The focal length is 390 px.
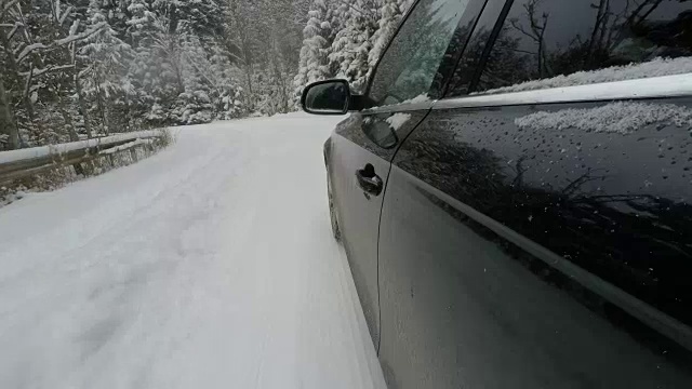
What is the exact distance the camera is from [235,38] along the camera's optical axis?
45438 mm

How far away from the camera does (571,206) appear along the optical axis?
61 cm

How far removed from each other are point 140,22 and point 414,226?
138 ft

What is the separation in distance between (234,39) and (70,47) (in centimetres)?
2976

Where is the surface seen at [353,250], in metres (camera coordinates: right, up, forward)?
(0.04, -0.33, 2.30)

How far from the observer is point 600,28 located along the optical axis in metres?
0.86

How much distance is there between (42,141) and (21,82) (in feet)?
10.4

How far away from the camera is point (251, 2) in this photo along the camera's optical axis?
4528cm

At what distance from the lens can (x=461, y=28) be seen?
141 cm

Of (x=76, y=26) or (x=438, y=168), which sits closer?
(x=438, y=168)

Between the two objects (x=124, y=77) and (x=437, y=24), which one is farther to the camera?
(x=124, y=77)

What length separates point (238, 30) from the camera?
44.8 metres

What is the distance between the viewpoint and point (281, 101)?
42125 millimetres

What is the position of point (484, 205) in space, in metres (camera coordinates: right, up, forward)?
(0.28, -0.02, 0.79)

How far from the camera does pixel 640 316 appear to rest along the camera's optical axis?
46 centimetres

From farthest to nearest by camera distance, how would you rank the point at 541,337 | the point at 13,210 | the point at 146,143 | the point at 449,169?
the point at 146,143
the point at 13,210
the point at 449,169
the point at 541,337

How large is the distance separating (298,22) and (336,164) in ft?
154

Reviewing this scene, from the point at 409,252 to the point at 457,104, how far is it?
1.59 feet

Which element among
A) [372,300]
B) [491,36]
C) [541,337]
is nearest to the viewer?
[541,337]

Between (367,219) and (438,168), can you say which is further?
(367,219)

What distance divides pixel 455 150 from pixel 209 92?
4177 centimetres

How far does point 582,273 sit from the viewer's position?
541 mm

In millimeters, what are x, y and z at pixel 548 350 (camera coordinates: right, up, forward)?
(298, -230, 578)
